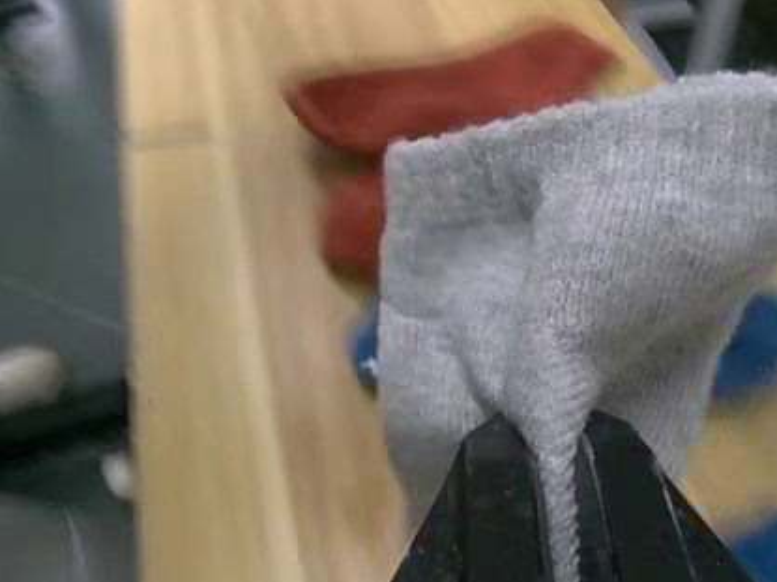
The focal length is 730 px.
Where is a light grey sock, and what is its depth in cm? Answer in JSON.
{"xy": [575, 251], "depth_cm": 8.8}
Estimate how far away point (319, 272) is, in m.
0.313
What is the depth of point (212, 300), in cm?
30.0
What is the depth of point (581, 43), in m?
0.431
